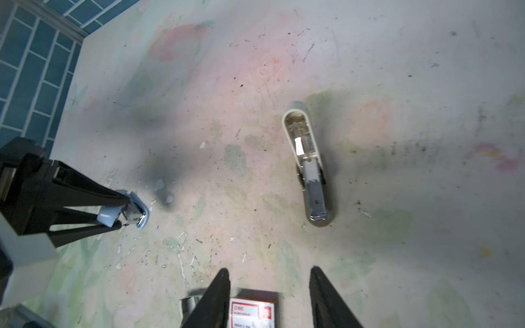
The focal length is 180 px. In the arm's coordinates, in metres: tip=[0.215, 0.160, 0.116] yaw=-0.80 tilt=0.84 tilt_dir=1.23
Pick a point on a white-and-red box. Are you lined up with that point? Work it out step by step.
White-and-red box: pixel (252, 313)
Spot straight below the gripper: (312, 251)
Offset right in the picture ≈ -0.060 m
Offset up in the picture ≈ -0.056 m
Picture right, in the arm's axes = (cos(yaw), sin(yaw)) = (cos(-0.80), sin(-0.80)) = (0.697, -0.717)
Picture up, in the arm's axes = (-sin(yaw), cos(yaw)) = (0.717, 0.697)
Move = offset right × picture right + offset up × picture up = -0.060 × (0.697, -0.717) + (-0.056) × (0.717, 0.697) = (-0.082, 0.004) m
Target = tip + move = (0.215, 0.160) + (-0.082, 0.004) = (0.133, 0.164) m
Length of the move = √((-0.082)² + 0.004²) = 0.082 m
Lined up (within 0.02 m)? 0.082 ≥ 0.02, so no
